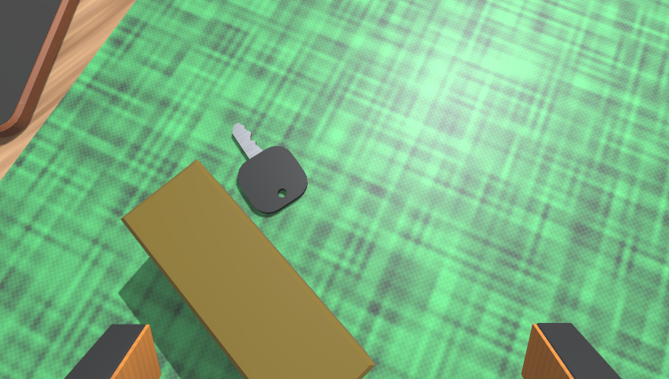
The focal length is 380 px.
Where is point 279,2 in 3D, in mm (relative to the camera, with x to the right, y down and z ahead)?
(-28, -96, 197)

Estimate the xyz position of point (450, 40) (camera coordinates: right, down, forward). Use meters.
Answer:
(0.058, -0.074, 0.191)

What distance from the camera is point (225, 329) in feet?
0.380

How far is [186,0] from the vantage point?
196mm

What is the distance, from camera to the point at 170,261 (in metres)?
0.121

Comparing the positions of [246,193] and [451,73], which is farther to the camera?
[451,73]

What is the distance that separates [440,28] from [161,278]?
0.175 meters

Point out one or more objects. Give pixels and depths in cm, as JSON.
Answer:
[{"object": "block", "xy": [241, 284], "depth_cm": 12.0}, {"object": "key", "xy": [268, 174], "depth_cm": 16.8}]

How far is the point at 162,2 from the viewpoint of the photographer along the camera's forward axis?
7.71 inches

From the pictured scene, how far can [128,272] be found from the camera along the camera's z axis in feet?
0.519

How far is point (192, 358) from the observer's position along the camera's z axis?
14.9 cm

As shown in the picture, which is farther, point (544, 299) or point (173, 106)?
point (173, 106)

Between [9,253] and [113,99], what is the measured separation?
0.258ft

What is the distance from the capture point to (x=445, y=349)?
0.495ft

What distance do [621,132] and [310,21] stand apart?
15.7cm

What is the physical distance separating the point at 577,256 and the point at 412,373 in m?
0.085

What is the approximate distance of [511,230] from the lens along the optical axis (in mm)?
164
